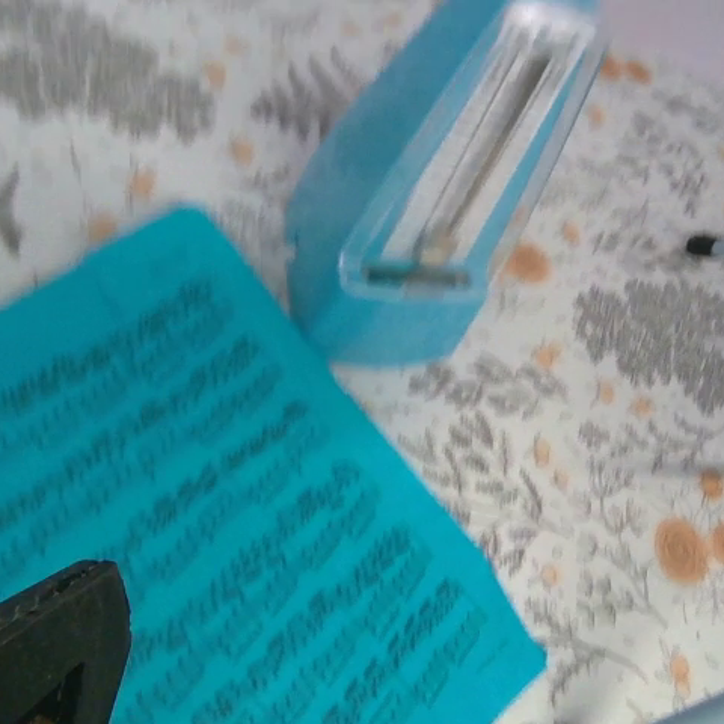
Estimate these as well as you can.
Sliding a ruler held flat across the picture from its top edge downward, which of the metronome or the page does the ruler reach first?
the metronome
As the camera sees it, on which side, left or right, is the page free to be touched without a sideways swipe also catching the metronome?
left
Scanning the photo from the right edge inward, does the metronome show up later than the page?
no
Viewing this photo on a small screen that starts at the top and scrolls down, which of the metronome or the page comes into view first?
the metronome
